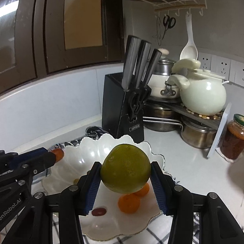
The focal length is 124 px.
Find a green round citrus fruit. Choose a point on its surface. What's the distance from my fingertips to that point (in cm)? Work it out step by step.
Where the fingertips would meet: at (126, 165), depth ≈ 12.9 cm
Green round citrus fruit: at (126, 171), depth ≈ 9.6 cm
Ahead = object depth − fingertip depth = 9.6 − 12.9 = -3.3 cm
Right of the fingertips ≈ -0.1 cm
Down from the fingertips ≈ -0.4 cm
Total distance = √(ahead² + right² + down²) = √((-3.3)² + (-0.1)² + (-0.4)²) = 3.3 cm
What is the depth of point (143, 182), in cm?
10.0
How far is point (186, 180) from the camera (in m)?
0.290
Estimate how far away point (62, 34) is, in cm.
31.0
